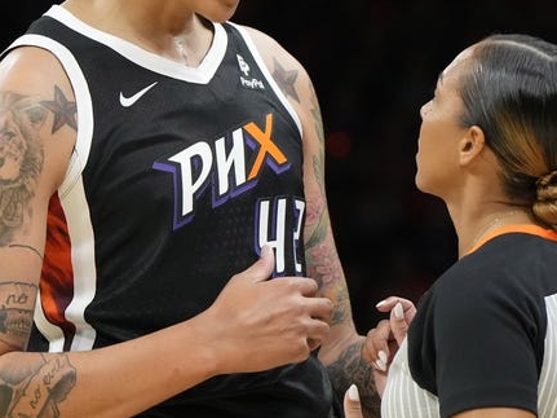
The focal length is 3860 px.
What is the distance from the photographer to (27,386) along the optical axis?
5.86 meters

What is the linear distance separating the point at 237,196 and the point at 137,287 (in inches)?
10.3

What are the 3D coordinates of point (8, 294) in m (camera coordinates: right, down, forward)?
(-0.42, 0.13, 5.94)

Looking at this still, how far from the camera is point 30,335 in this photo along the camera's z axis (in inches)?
252

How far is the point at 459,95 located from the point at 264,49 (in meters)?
1.22

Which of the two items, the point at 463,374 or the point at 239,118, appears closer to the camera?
the point at 463,374

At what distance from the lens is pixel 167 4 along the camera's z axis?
21.1 feet

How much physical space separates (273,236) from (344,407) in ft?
1.09

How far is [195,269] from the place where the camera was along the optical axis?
6188 millimetres

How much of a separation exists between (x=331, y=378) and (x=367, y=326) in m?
18.0

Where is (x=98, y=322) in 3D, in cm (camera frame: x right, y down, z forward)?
(-29, 18, 617)

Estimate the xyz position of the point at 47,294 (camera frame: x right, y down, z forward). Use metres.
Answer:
(-0.38, 0.14, 6.28)

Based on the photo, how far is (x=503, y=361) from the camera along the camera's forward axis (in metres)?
5.37

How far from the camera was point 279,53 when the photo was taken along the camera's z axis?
23.3 ft

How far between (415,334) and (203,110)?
730 millimetres

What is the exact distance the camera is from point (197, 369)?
5755mm

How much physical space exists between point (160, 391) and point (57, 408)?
171 millimetres

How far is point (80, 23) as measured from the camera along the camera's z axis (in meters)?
6.32

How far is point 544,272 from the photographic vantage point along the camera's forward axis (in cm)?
562
